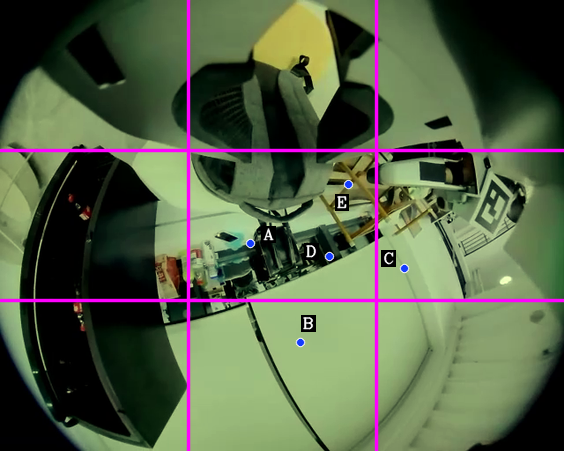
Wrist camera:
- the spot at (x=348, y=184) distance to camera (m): 0.610
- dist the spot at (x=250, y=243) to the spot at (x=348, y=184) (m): 0.744
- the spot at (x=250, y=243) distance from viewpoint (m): 0.961
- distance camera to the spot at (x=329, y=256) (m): 1.149
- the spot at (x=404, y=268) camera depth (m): 1.272
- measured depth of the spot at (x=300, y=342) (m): 0.660
